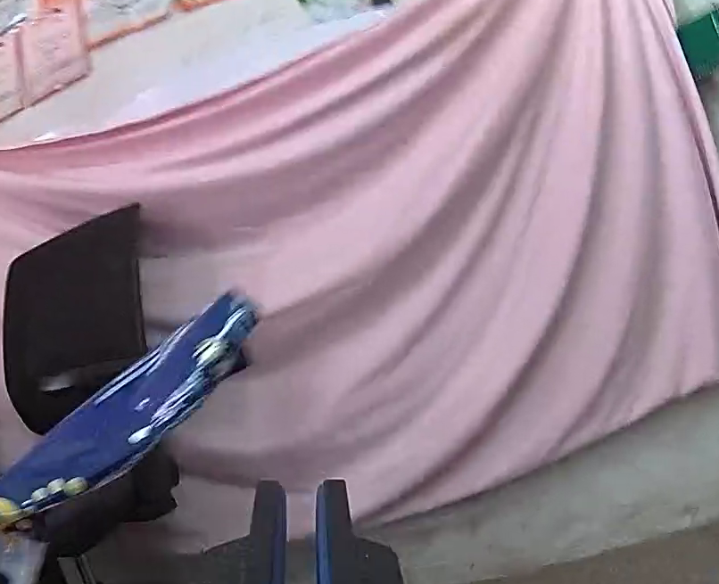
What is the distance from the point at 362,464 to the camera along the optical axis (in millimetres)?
1075

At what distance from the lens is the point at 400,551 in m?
1.143

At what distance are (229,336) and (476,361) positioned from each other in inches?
36.22

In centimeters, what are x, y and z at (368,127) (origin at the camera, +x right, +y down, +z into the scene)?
(2.4, -33.0, 106.2)

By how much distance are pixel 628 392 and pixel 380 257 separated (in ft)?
1.919

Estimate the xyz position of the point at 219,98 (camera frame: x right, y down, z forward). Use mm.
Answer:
(-281, -412, 1074)

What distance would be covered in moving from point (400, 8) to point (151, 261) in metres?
0.766

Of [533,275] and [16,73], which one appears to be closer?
[533,275]

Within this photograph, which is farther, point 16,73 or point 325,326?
point 16,73

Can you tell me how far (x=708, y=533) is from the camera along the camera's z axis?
3.390 ft

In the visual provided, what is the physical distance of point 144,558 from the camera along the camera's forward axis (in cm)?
112.2

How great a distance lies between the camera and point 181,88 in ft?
3.746

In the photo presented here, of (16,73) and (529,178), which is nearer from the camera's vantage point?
(529,178)

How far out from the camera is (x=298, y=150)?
3.501 ft

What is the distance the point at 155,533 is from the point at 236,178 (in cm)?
80.8

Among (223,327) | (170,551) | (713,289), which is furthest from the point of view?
(170,551)

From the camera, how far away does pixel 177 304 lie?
110.0cm

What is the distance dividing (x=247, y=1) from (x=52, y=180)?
60.8 centimetres

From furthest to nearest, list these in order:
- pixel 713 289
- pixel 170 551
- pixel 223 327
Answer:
pixel 170 551 → pixel 713 289 → pixel 223 327

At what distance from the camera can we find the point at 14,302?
3.533ft

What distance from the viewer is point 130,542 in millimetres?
1108

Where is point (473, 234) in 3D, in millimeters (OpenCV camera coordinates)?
(224, -115, 1062)

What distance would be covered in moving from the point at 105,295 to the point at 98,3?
80.2 cm
